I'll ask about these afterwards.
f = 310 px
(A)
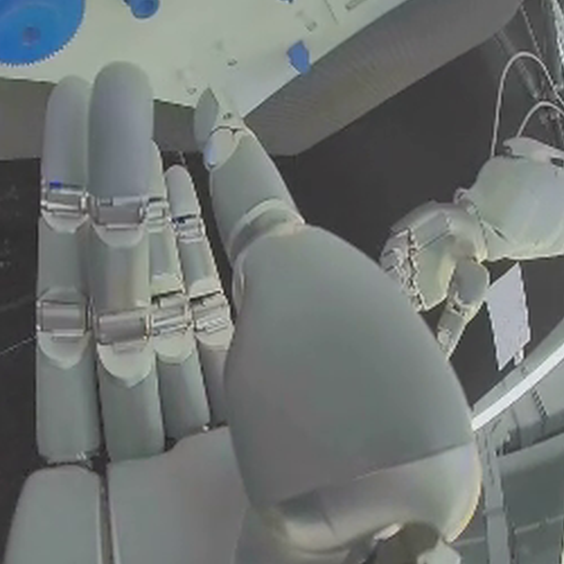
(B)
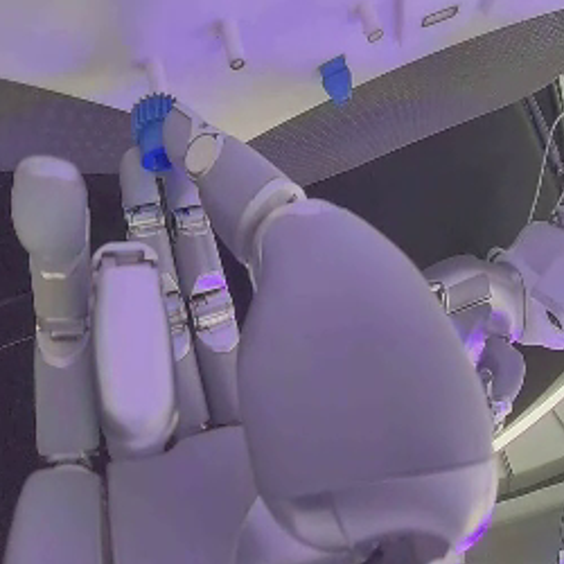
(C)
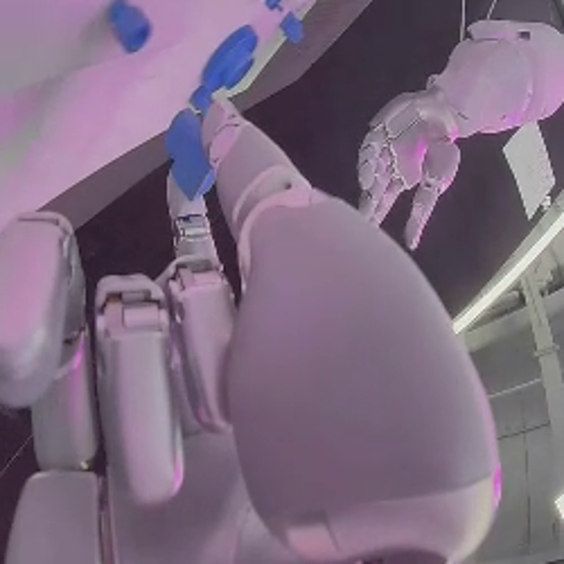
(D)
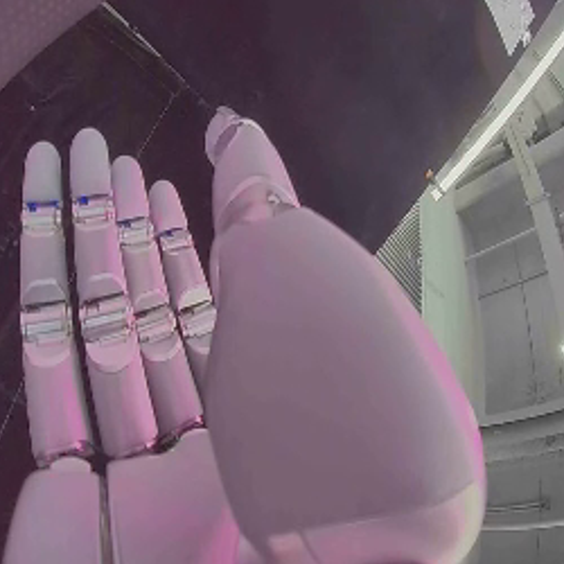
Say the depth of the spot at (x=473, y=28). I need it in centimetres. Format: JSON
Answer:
{"answer_cm": 84.3}
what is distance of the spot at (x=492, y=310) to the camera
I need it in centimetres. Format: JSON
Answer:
{"answer_cm": 246.5}
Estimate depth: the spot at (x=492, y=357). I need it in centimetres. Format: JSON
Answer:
{"answer_cm": 237.9}
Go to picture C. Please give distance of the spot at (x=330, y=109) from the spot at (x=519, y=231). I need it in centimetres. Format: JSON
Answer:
{"answer_cm": 95.5}
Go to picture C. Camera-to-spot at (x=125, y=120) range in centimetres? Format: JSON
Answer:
{"answer_cm": 18.6}
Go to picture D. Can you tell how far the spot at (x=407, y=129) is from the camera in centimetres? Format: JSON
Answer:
{"answer_cm": 106.1}
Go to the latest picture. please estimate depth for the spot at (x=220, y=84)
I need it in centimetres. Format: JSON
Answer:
{"answer_cm": 89.7}
